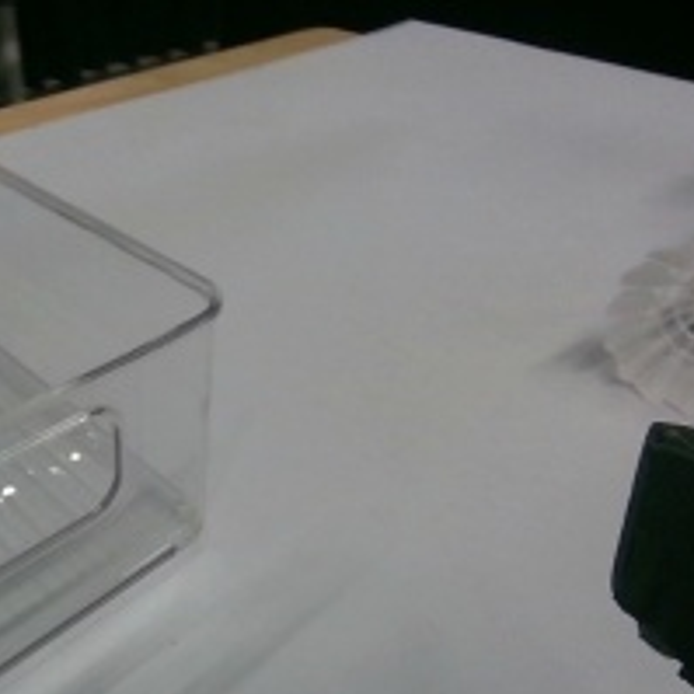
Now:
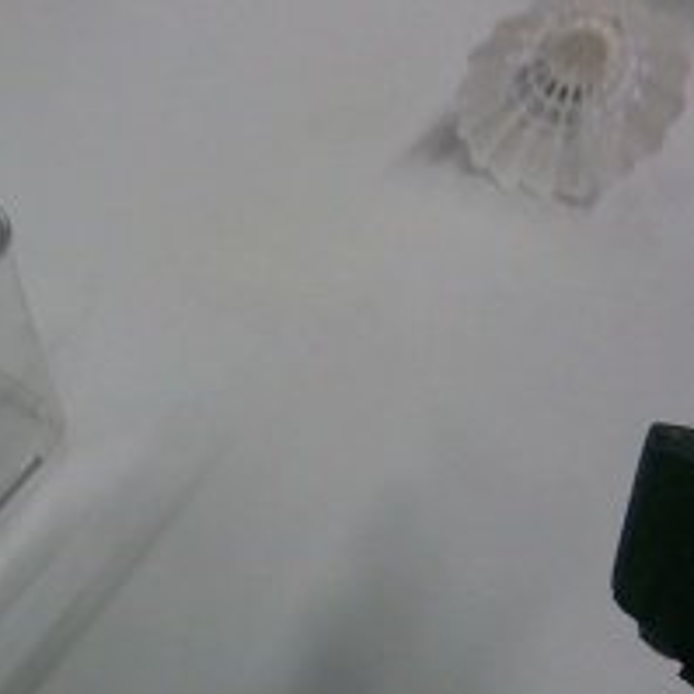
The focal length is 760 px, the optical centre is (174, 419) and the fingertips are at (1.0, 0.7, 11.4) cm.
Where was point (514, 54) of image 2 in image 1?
[663, 286]
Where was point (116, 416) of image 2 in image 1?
[253, 528]
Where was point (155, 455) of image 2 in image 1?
[287, 568]
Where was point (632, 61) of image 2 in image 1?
out of view
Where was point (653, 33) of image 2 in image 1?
out of view
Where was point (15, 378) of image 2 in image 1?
[164, 475]
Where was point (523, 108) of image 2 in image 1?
[668, 338]
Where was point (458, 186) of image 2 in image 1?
[602, 393]
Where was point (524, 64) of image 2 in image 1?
[671, 301]
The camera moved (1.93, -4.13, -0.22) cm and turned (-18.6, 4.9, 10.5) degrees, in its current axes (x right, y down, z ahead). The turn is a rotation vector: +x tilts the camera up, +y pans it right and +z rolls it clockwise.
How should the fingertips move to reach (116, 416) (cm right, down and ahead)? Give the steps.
In image 1: (253, 528)
Lens distortion: small
Corrected for the turn = (253, 528) rotated by (18.6, -4.9, -10.5) degrees = (184, 270)
Disparity in y = 270 - 416 = -146 px
Pixels from centre = 270 - 419 = -149 px
Depth = (focal length * move down - pixels from centre * move ahead) / disparity = (760 * (-4.13) - (-149) * (-0.22)) / (-146) = (-3138.8 - 32.78) / (-146) = -3171.58 / (-146) = 21.7 cm
Right of the camera = (x - centre x) * depth / focal length = (116 - 174) * 21.7 / 760 = -1.7 cm
Down from the camera = (y - centre y) * depth / focal length = (416 - 419) * 21.7 / 760 = -0.1 cm
From the fingertips = (right, down, depth) - fingertips = (-1.7, -0.1, 21.7) - (1.0, 0.7, 11.4) = (-2.7, -0.8, 10.3) cm
Is that point where the fingertips would close? no
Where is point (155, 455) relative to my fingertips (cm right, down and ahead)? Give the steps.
In image 1: (287, 568)
Lens distortion: small
Corrected for the turn = (287, 568) rotated by (18.6, -4.9, -10.5) degrees = (223, 303)
Disparity in y = 303 - 455 = -152 px
Pixels from centre = 303 - 419 = -116 px
Depth = (focal length * move down - pixels from centre * move ahead) / disparity = (760 * (-4.13) - (-116) * (-0.22)) / (-152) = (-3138.8 - 25.52) / (-152) = -3164.32 / (-152) = 20.8 cm
Right of the camera = (x - centre x) * depth / focal length = (155 - 174) * 20.8 / 760 = -0.5 cm
Down from the camera = (y - centre y) * depth / focal length = (455 - 419) * 20.8 / 760 = 1.0 cm
From the fingertips = (right, down, depth) - fingertips = (-0.5, 1.0, 20.8) - (1.0, 0.7, 11.4) = (-1.5, 0.3, 9.4) cm
Is that point where the fingertips would close? no
